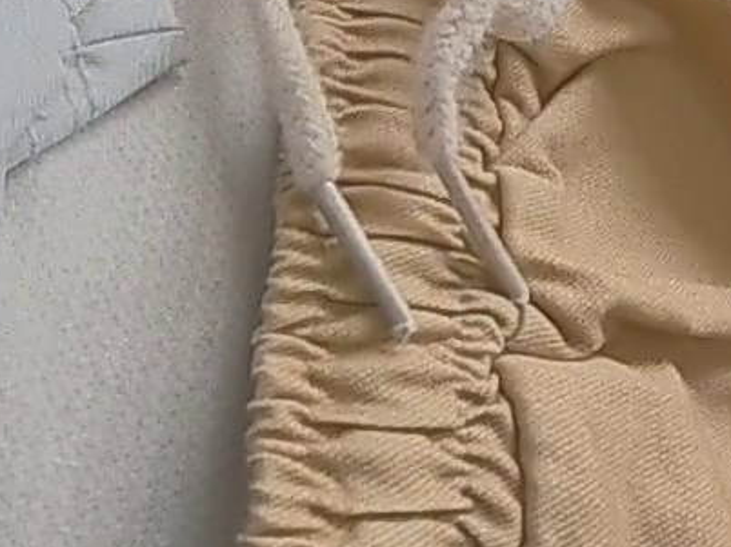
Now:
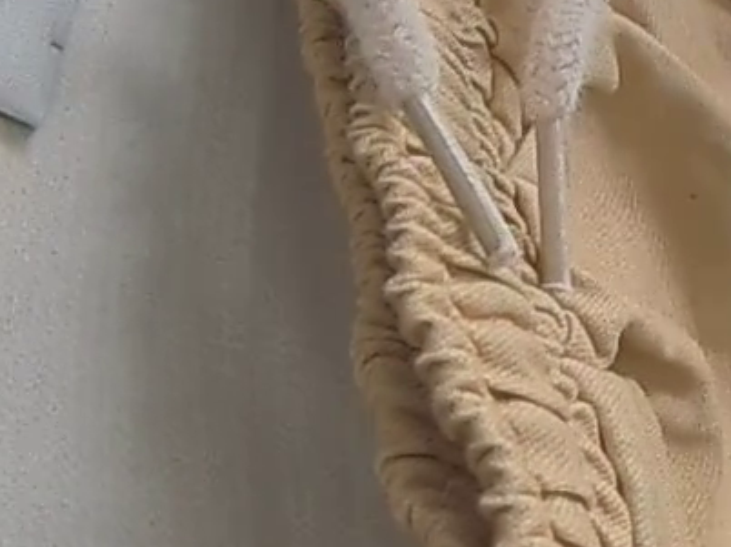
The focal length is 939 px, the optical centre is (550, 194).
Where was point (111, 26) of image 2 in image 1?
[62, 411]
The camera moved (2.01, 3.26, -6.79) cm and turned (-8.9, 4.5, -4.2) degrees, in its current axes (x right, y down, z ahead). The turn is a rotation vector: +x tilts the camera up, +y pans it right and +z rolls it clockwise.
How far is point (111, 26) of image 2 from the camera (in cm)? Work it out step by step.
In image 1: (62, 411)
Lens distortion: too large to triangulate
Estimated depth ≈ 14.7 cm
